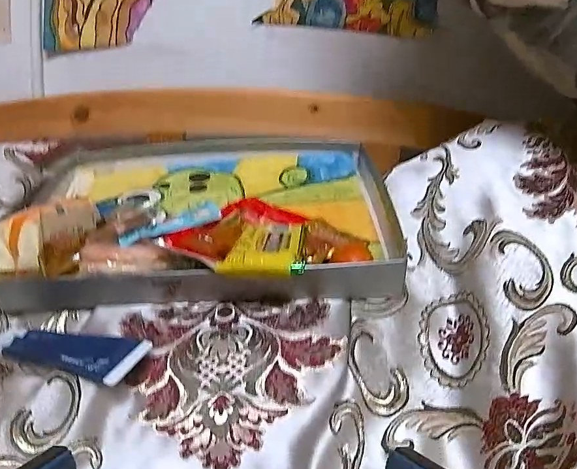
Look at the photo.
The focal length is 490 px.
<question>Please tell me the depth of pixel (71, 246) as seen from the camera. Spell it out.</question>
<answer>Thirty-seven centimetres.</answer>
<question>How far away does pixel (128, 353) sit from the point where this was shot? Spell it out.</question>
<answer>Thirty centimetres.</answer>
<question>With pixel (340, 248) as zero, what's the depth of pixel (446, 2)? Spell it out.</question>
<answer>Twenty centimetres.</answer>
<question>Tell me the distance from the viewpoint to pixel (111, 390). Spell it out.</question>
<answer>Thirty centimetres.</answer>
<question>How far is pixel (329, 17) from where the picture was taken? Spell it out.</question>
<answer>Fifty-nine centimetres.</answer>
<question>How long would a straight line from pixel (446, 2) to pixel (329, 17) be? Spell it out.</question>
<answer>Sixteen centimetres.</answer>
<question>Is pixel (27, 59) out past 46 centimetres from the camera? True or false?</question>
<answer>True.</answer>
